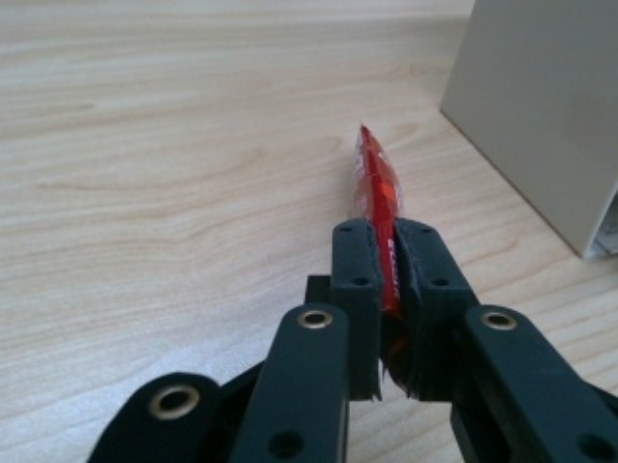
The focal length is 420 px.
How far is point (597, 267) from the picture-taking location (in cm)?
18.2

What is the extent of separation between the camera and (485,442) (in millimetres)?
59

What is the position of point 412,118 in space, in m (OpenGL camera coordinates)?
(0.062, 0.068, -0.248)

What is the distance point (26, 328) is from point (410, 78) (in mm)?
252

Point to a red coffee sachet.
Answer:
(377,184)

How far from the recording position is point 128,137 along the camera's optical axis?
0.697 ft

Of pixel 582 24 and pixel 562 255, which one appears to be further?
pixel 562 255

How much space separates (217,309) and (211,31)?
0.722 feet

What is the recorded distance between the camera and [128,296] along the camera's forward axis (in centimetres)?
15.6

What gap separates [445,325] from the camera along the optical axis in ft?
0.235

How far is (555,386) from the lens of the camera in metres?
0.047

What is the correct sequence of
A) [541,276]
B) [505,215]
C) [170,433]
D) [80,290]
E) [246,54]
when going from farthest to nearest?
[246,54] → [505,215] → [541,276] → [80,290] → [170,433]

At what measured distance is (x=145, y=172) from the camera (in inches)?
7.77

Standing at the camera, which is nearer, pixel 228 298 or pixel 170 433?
pixel 170 433

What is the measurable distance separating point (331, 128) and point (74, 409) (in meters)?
0.173

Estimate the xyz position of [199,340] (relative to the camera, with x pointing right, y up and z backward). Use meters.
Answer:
(-0.037, -0.038, -0.147)

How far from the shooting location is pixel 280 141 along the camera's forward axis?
0.221 metres

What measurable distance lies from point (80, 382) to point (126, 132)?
0.127m
